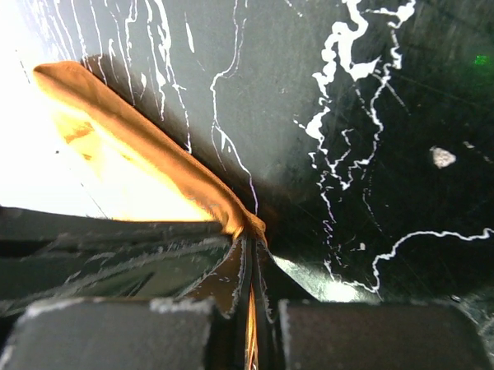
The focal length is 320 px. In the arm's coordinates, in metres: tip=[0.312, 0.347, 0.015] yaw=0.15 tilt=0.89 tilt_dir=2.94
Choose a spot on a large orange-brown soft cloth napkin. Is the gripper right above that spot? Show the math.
Large orange-brown soft cloth napkin: pixel (166, 185)
Where the gripper would land: (257, 239)
Offset right in the picture ≈ -0.057 m
Offset up in the picture ≈ 0.009 m
Picture right, in the arm's axes = (cos(yaw), sin(yaw)) = (cos(0.15), sin(0.15)) = (0.989, 0.149)
Picture up, in the arm's axes = (-sin(yaw), cos(yaw)) = (-0.149, 0.989)
Move = offset right · picture right + offset up · picture up = -0.057 · (0.989, 0.149) + 0.009 · (-0.149, 0.989) = (-0.058, 0.000) m
Goal = tip + move = (0.312, 0.347) + (-0.058, 0.000) = (0.254, 0.347) m
Distance to move = √((-0.058)² + 0.000²) = 0.058 m
Lined up (within 0.02 m)? 0.058 ≥ 0.02, so no
